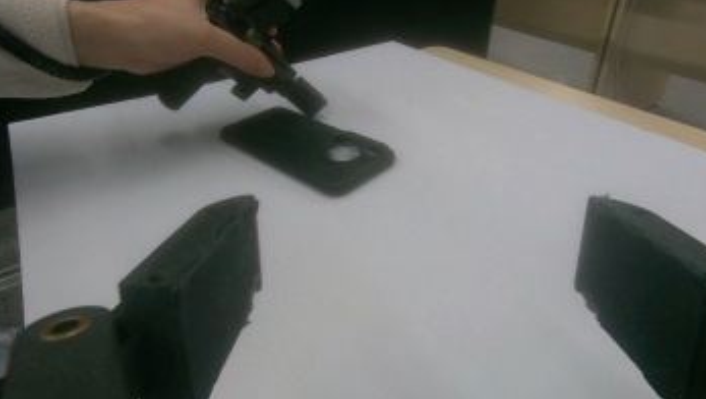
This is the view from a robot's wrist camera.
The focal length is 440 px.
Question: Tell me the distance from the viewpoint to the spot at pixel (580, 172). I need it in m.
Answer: ~0.352 m.

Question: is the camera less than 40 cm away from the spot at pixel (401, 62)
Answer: No.

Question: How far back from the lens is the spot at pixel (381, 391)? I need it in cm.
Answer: ~20.7 cm.

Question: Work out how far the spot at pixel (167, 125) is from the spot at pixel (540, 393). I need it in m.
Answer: ~0.404 m.

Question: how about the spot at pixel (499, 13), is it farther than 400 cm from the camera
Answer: No.

